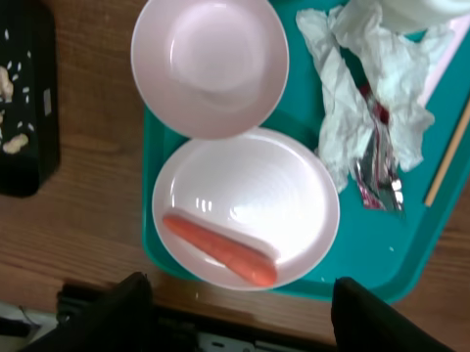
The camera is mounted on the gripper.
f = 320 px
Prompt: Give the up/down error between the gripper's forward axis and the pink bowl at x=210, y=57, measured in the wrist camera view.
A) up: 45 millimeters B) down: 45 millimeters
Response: A)

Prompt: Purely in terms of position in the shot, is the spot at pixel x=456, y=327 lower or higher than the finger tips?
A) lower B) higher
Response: A)

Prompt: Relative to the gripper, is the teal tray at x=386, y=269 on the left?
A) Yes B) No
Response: B)

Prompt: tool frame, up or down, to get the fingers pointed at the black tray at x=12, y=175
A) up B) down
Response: B)

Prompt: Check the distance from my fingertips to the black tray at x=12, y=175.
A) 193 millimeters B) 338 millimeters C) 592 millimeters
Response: B)

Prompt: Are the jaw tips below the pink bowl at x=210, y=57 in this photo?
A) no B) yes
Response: B)

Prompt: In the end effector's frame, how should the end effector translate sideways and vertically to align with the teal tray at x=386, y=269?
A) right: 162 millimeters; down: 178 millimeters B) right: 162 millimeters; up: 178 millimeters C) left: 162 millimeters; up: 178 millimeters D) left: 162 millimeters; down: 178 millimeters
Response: A)

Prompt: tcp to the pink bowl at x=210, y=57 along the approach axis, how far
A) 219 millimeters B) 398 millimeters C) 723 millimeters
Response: A)

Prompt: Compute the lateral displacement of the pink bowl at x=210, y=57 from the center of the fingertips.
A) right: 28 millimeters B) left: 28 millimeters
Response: B)

